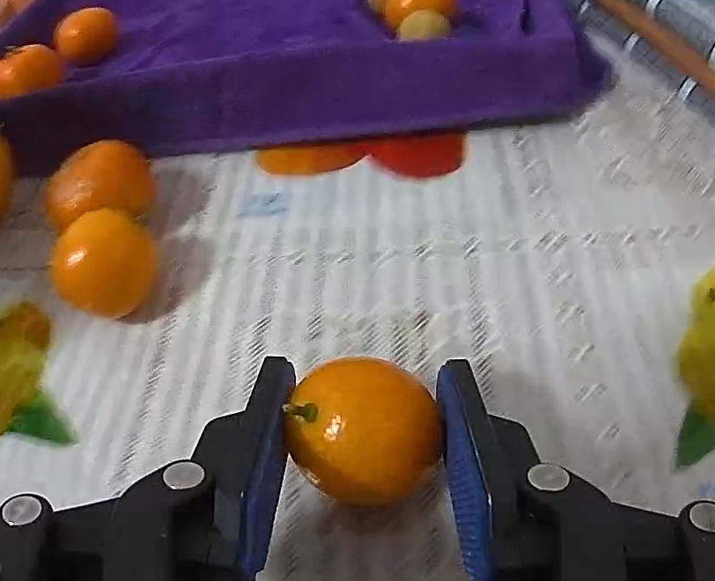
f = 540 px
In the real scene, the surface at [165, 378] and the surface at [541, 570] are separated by 5 in, point to point.
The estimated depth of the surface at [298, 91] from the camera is 8 in.
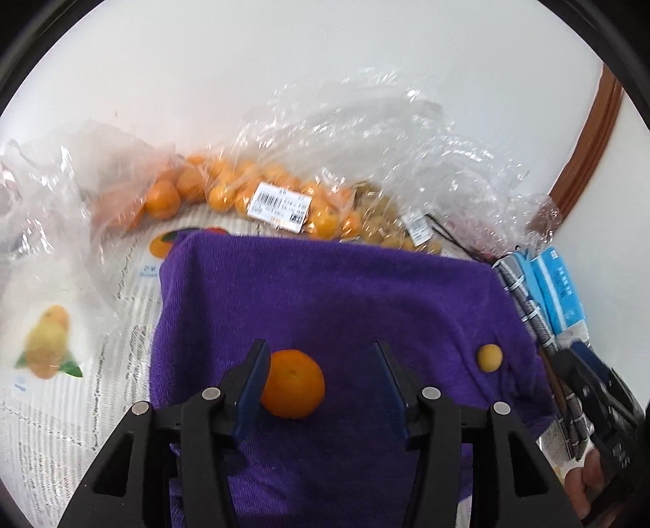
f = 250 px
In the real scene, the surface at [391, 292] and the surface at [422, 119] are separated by 10 in, point to point.
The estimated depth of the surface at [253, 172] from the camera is 9 in.
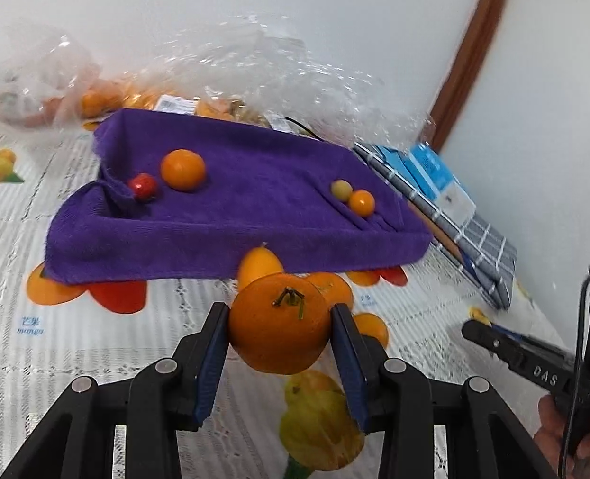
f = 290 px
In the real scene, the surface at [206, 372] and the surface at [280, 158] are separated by 13 in, point to point.
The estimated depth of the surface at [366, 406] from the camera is 3 in.
